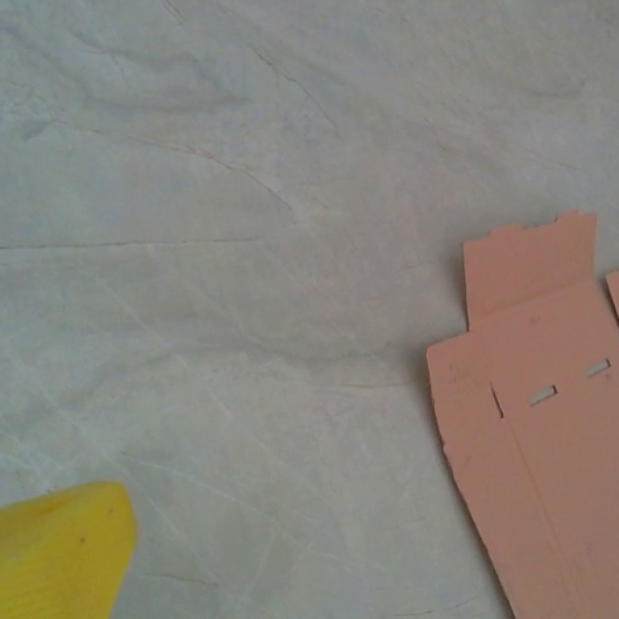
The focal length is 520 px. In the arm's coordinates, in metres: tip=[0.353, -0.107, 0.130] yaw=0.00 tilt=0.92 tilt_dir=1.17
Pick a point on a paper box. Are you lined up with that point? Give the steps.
Paper box: pixel (605, 444)
Spot straight below the gripper: (247, 510)
Offset right in the picture ≈ 0.181 m
Offset up in the picture ≈ 0.031 m
Picture right, in the arm's axes = (cos(yaw), sin(yaw)) = (cos(0.00), sin(0.00)) = (1.000, 0.000)
Picture up, in the arm's axes = (-sin(yaw), cos(yaw)) = (0.000, 1.000)
Move = offset right * picture right + offset up * picture up = 0.181 * (1.000, 0.000) + 0.031 * (0.000, 1.000) = (0.181, 0.031) m
Goal = tip + move = (0.353, -0.107) + (0.181, 0.031) = (0.534, -0.076) m
Distance to move = sqrt(0.181^2 + 0.031^2) = 0.184 m
Lined up (within 0.02 m)? 0.184 >= 0.02, so no
